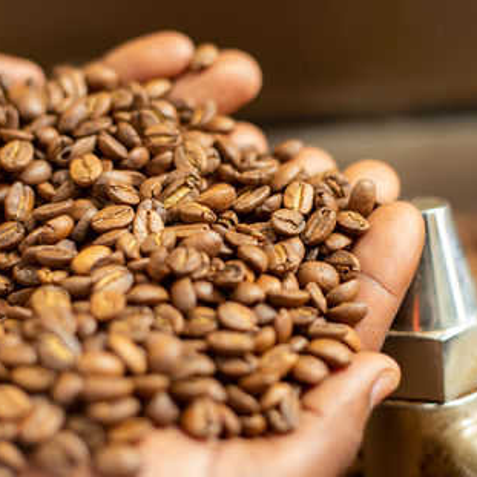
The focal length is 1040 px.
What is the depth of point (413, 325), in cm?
26.6
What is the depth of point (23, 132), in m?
0.285
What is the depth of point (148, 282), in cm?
24.7
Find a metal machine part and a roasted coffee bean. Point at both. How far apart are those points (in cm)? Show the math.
Metal machine part: at (442, 319), depth ~ 26.6 cm
Roasted coffee bean: at (330, 351), depth ~ 23.9 cm
Offset across the image ~ 3.0 cm
Depth offset = 26.6 - 23.9 = 2.7 cm
Straight-line distance = sqrt(offset across the image**2 + depth offset**2) = sqrt(3.0**2 + 2.7**2) = 4.0 cm
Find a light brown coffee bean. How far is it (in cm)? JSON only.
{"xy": [114, 410], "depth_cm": 22.0}
